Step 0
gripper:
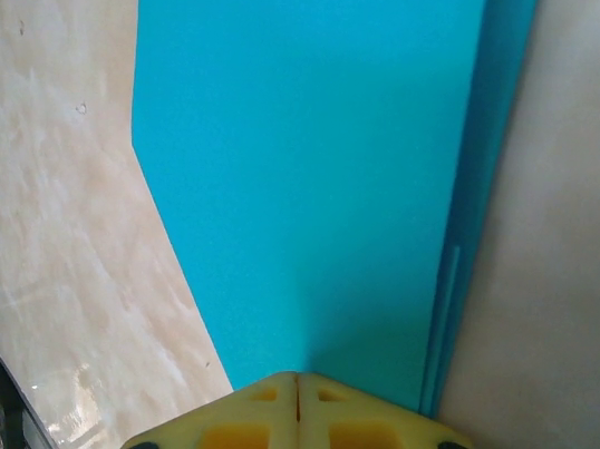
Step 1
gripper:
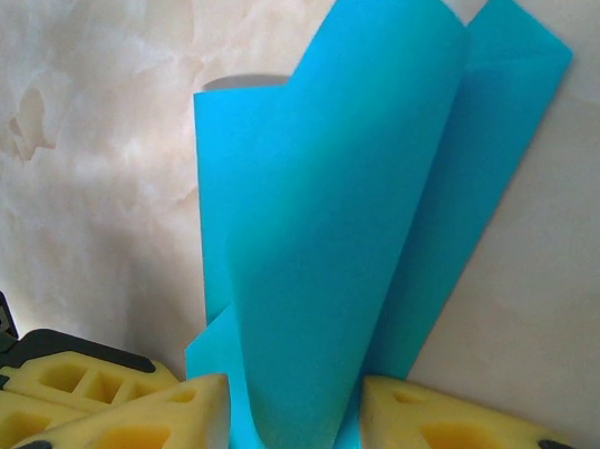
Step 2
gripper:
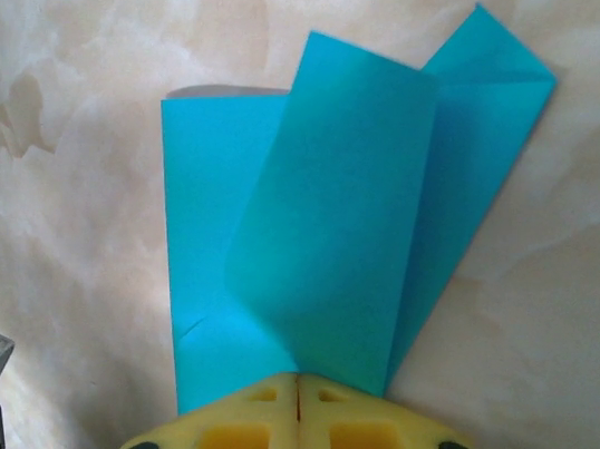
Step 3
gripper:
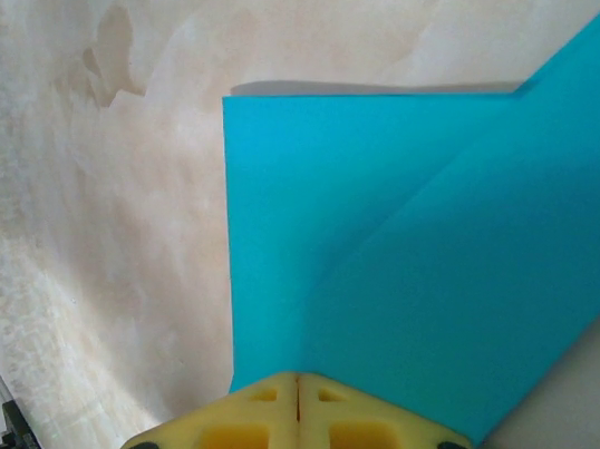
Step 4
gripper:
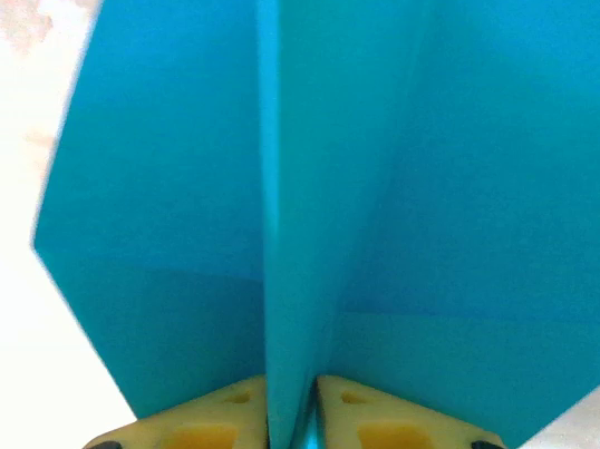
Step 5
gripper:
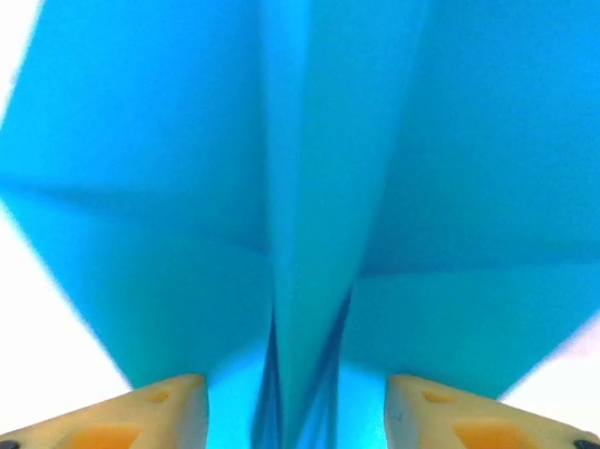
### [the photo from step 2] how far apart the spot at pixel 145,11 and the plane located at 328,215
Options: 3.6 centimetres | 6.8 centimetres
6.8 centimetres

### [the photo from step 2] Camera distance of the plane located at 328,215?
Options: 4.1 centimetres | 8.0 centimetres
8.0 centimetres

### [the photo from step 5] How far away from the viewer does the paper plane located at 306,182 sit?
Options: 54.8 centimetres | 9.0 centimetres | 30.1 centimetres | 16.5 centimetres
9.0 centimetres

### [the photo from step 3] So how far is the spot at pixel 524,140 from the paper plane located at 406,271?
2.7 centimetres.

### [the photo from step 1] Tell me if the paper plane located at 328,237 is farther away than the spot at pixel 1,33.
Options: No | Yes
No

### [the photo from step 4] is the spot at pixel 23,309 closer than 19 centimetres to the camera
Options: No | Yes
Yes

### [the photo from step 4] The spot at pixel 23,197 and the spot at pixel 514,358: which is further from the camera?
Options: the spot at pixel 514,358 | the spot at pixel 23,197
the spot at pixel 23,197

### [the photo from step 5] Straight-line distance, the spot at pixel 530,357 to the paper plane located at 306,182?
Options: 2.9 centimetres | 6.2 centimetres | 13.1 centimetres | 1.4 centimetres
6.2 centimetres

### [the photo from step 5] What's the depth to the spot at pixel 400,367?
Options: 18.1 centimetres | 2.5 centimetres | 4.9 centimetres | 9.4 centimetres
9.4 centimetres

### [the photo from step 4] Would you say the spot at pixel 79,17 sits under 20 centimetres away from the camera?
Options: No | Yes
Yes

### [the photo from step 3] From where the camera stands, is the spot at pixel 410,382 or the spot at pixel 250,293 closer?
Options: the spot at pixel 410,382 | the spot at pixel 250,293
the spot at pixel 410,382

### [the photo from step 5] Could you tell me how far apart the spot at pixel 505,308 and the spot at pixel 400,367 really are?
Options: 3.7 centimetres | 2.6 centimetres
2.6 centimetres

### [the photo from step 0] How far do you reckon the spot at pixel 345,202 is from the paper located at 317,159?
0.9 centimetres.

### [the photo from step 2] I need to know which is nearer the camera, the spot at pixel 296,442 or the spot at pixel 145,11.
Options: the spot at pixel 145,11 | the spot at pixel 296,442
the spot at pixel 296,442

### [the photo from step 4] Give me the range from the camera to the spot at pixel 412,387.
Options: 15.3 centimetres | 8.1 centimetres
8.1 centimetres

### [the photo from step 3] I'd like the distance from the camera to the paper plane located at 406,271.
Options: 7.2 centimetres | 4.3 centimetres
7.2 centimetres

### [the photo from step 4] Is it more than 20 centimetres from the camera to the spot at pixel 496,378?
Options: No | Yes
No

